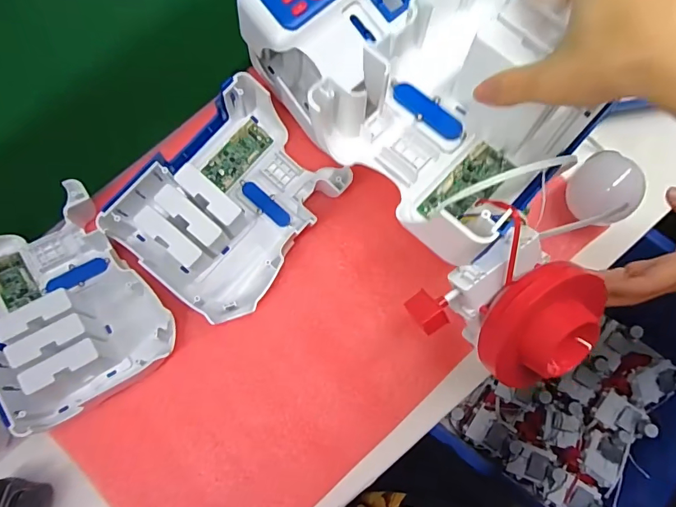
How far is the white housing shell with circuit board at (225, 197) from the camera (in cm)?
37.3
